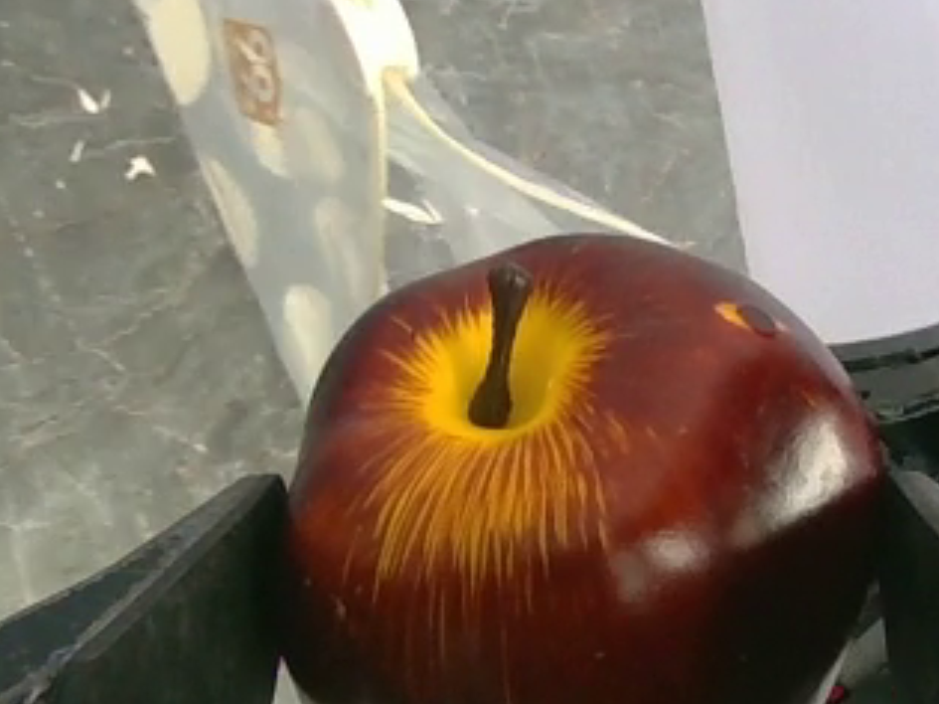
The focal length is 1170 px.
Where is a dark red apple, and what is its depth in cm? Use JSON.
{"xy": [585, 493], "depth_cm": 11.2}
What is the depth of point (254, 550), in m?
0.127
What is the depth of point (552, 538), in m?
0.110
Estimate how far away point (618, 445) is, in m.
0.115
